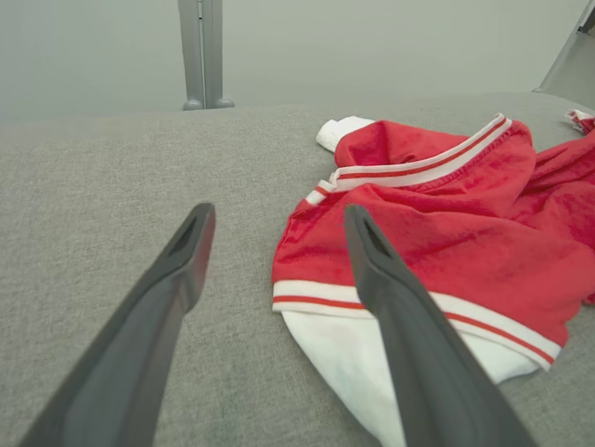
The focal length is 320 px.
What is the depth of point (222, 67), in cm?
63.3
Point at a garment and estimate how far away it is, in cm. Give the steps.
Location: (532, 233)
Edges: (433, 131), (553, 361)
Apparent size = √((553 − 433)² + (361 − 131)²) = 259 px
Actual size ≈ 15.7 cm
Depth = focal length × actual size ÷ apparent size = 320 × 15.7 ÷ 259 = 19.4 cm
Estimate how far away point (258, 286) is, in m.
0.187
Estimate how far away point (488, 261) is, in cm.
17.8
